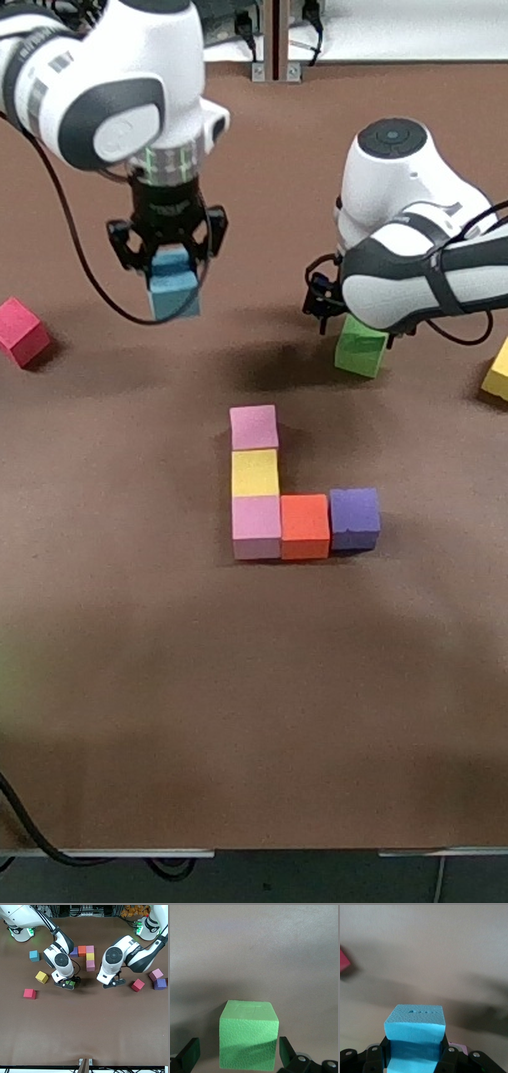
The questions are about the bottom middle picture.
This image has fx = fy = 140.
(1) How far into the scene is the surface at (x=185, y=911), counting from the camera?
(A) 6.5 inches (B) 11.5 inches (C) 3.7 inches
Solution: A
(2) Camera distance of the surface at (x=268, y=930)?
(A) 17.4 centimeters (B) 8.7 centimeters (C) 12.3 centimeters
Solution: A
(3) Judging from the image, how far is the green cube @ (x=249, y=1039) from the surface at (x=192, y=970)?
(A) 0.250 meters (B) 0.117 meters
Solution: B
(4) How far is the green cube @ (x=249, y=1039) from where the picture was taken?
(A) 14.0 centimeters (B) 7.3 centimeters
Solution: A
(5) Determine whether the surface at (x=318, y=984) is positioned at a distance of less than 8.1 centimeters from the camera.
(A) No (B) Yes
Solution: A
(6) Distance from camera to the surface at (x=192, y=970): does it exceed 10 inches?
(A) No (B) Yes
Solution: A
